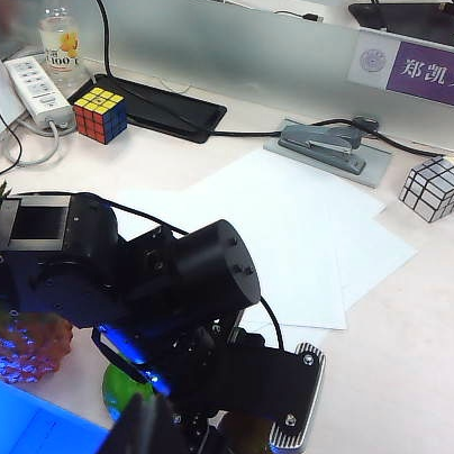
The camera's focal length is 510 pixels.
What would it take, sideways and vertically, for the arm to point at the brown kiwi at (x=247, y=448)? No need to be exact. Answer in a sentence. Lining up the fingers on the brown kiwi at (x=247, y=448) means moving them 5 centimetres right and 30 centimetres down.
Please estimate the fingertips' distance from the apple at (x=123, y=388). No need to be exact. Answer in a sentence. From the fingertips, the distance to the apple at (x=123, y=388) comes to 40 centimetres.
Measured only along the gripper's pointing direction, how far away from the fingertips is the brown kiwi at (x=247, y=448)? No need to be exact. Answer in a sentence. Measured along the approach axis, the fingertips are short of the brown kiwi at (x=247, y=448) by 19 centimetres.
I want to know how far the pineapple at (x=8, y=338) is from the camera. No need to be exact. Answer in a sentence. The camera sees the pineapple at (x=8, y=338) at a depth of 47 centimetres.
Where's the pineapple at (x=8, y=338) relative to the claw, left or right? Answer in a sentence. Relative to my fingers, the pineapple at (x=8, y=338) is on my left.
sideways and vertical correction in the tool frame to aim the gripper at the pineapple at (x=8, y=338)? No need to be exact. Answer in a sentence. It's 17 centimetres left and 27 centimetres down in the gripper's frame.
